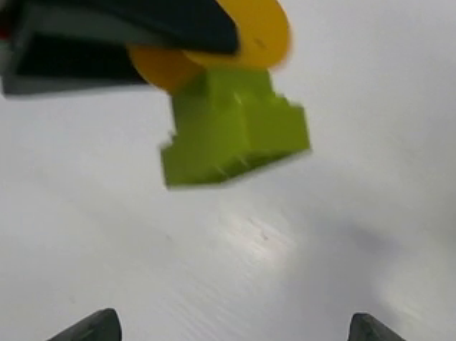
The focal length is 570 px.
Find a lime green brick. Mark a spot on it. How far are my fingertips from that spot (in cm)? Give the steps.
Where the fingertips would meet: at (231, 325), depth ~ 14.9 cm
Lime green brick: at (235, 128), depth ~ 20.4 cm
Forward = object depth - fingertip depth = 20.4 - 14.9 = 5.5 cm
Right of the fingertips ~ -0.1 cm
Down from the fingertips ~ -6.4 cm
Distance = sqrt(forward**2 + right**2 + down**2) = sqrt(5.5**2 + (-0.1)**2 + (-6.4)**2) = 8.4 cm
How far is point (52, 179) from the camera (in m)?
0.481
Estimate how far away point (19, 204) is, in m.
0.484
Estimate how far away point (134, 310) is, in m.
0.416
